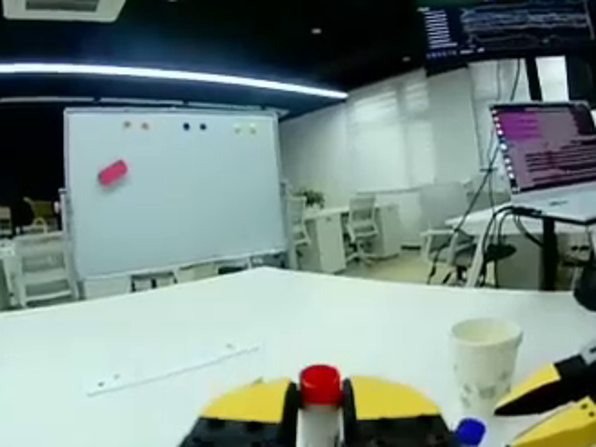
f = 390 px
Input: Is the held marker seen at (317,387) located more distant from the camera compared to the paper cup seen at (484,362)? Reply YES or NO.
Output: NO.
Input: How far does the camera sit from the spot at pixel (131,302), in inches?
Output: Approx. 37.7 inches.
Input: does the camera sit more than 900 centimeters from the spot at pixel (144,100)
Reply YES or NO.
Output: NO.
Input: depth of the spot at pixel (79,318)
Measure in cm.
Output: Approx. 80.4 centimeters.
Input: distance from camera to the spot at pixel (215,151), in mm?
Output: Approx. 1473 millimeters.
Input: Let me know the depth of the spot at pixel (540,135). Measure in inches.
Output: Approx. 30.0 inches.
